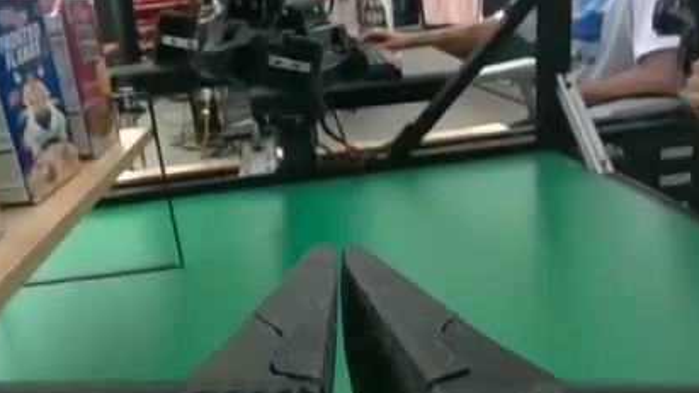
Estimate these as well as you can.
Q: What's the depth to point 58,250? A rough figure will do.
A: approx. 60 cm
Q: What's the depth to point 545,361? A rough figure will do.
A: approx. 38 cm
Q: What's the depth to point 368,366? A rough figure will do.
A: approx. 8 cm
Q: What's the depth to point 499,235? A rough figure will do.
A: approx. 56 cm
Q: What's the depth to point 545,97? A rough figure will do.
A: approx. 79 cm
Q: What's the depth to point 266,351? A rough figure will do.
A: approx. 6 cm
